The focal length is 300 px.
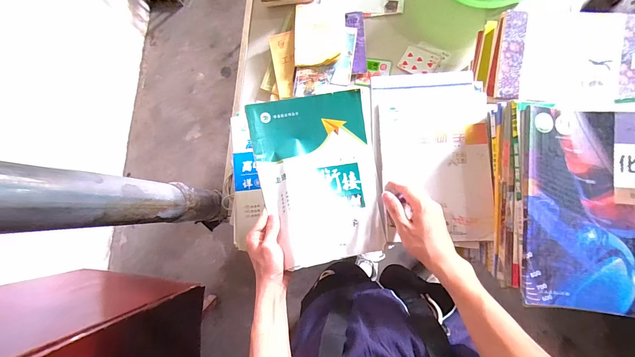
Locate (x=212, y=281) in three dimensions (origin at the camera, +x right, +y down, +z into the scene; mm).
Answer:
(-486, 479, 1386)

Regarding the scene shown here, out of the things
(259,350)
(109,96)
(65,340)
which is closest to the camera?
(259,350)

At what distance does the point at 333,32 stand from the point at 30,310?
123.2cm

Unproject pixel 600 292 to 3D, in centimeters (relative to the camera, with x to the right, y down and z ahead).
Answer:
(39.8, 16.0, 42.0)

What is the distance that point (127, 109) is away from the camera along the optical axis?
4.708ft

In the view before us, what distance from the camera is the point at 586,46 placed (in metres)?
0.541

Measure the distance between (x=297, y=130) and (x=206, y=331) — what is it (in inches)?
46.89

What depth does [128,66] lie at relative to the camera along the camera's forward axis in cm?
141.0

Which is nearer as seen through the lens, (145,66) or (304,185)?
(304,185)

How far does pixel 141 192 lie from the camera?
498 mm

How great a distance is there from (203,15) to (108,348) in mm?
1410

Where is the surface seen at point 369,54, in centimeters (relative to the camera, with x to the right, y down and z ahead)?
(12.9, -31.1, 74.5)

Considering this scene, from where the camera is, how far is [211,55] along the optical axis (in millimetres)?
1425

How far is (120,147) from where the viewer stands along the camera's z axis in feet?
4.645

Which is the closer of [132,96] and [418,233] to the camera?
[418,233]

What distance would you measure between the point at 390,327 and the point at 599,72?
1.877ft

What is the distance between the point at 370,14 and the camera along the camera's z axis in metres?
0.751

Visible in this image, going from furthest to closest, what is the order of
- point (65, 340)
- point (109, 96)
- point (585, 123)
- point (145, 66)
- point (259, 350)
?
point (145, 66), point (109, 96), point (65, 340), point (585, 123), point (259, 350)

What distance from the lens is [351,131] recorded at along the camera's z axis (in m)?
0.536

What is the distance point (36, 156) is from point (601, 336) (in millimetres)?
2150

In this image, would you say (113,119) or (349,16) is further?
(113,119)

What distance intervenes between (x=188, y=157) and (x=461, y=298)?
1.317 meters

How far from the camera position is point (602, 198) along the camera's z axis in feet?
1.416
